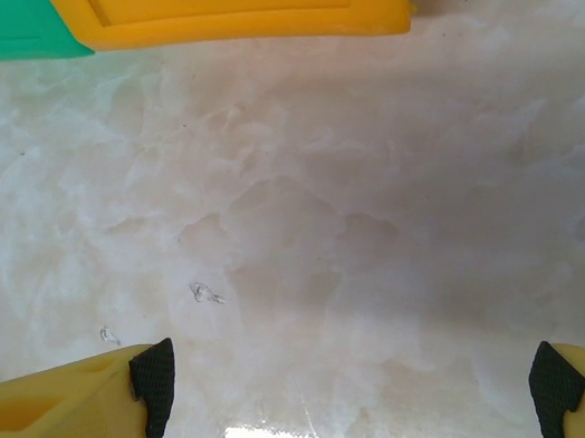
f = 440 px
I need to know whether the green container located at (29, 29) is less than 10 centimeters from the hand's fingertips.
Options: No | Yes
No
